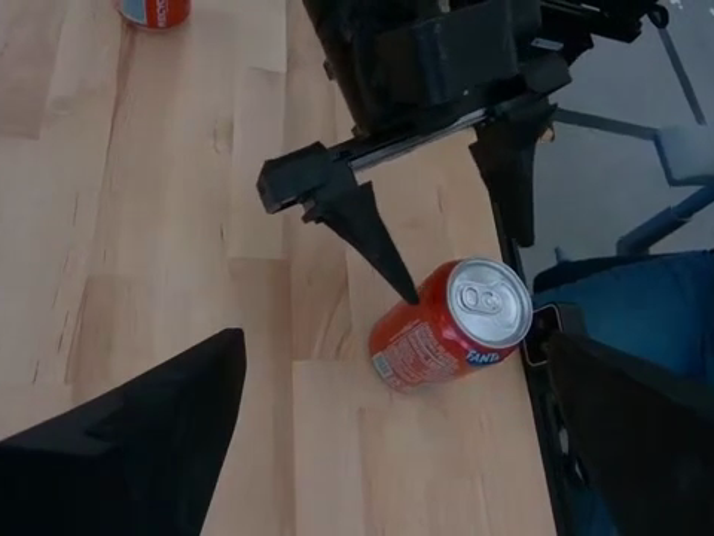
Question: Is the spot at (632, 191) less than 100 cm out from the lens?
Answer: nope

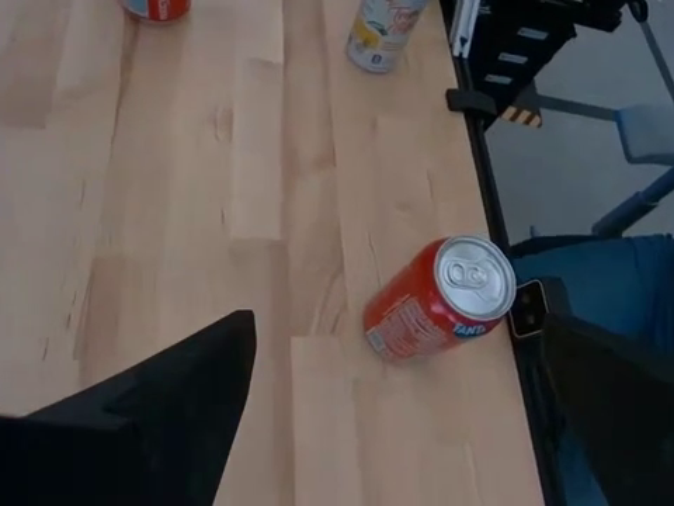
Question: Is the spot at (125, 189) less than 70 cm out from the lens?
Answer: yep

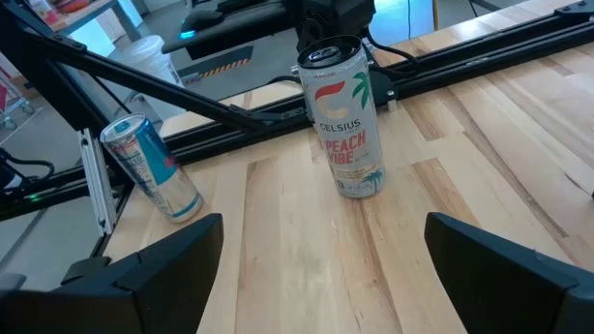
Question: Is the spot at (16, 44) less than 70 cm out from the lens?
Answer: yep

